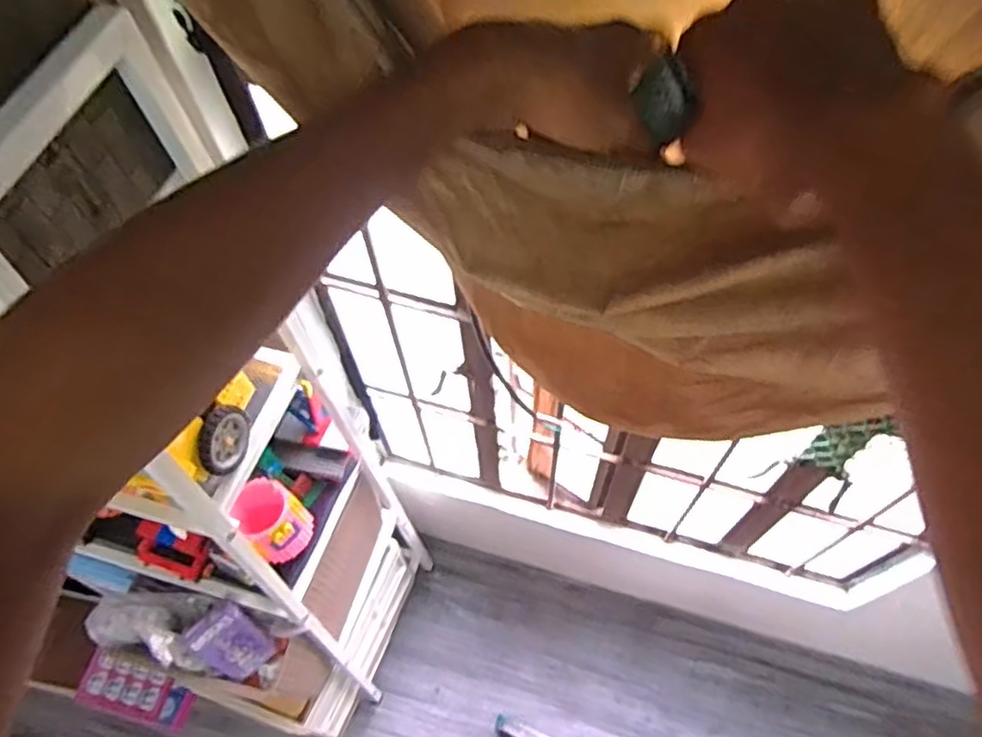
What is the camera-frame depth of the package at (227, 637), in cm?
104.2
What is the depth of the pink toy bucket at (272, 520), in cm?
100.7
